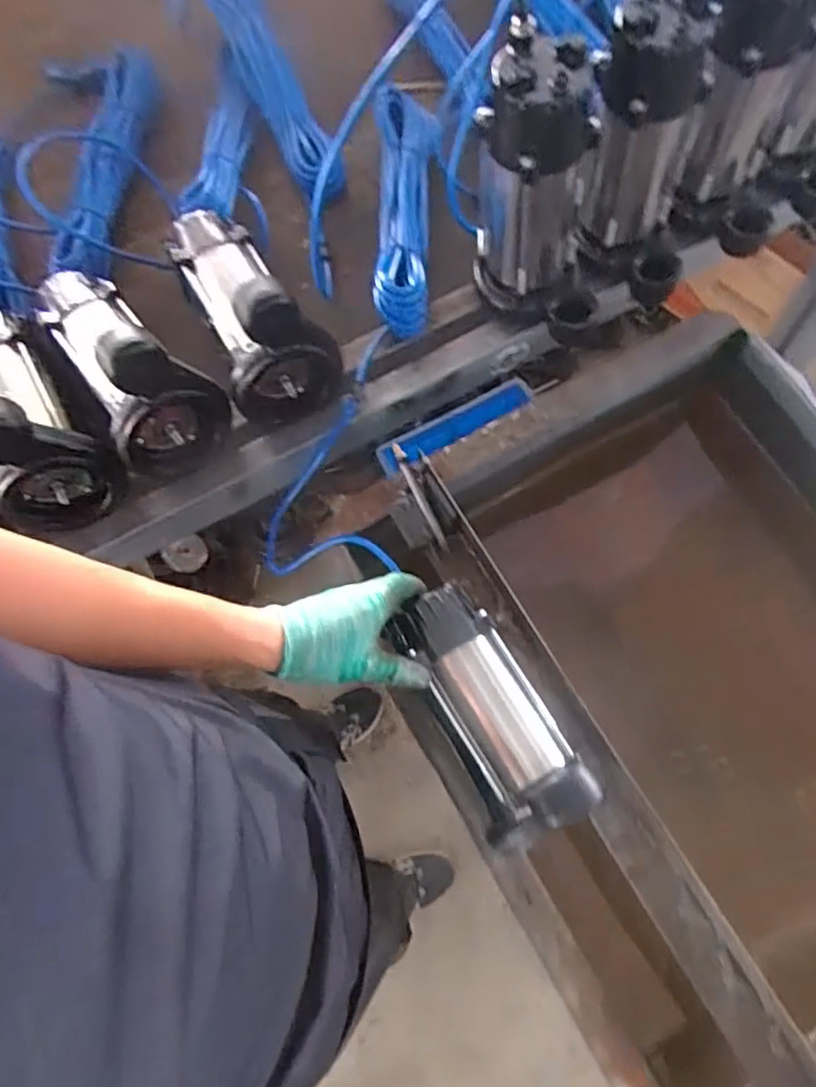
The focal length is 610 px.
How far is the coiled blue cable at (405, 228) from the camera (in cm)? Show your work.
Edges: (407, 92), (404, 340)
Real size ≈ 30.3 cm
Size in the image = sqrt((407 - 404)^2 + (340 - 92)^2) = 248 px
Distance from the camera = focal length * real size / size in the image = 610 * 30.3 / 248 = 74.5 cm
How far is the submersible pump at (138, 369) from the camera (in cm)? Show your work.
Edges: (40, 286), (208, 454)
Real size ≈ 24.6 cm
Size in the image = sqrt((208 - 40)^2 + (454 - 286)^2) = 238 px
Distance from the camera = focal length * real size / size in the image = 610 * 24.6 / 238 = 63.1 cm
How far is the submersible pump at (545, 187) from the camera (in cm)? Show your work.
Edges: (533, 19), (519, 321)
Real size ≈ 31.3 cm
Size in the image = sqrt((533 - 519)^2 + (321 - 19)^2) = 302 px
Distance from the camera = focal length * real size / size in the image = 610 * 31.3 / 302 = 63.2 cm
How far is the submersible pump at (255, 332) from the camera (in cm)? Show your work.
Edges: (204, 209), (297, 420)
Real size ≈ 24.9 cm
Size in the image = sqrt((297 - 204)^2 + (420 - 209)^2) = 231 px
Distance from the camera = focal length * real size / size in the image = 610 * 24.9 / 231 = 65.8 cm
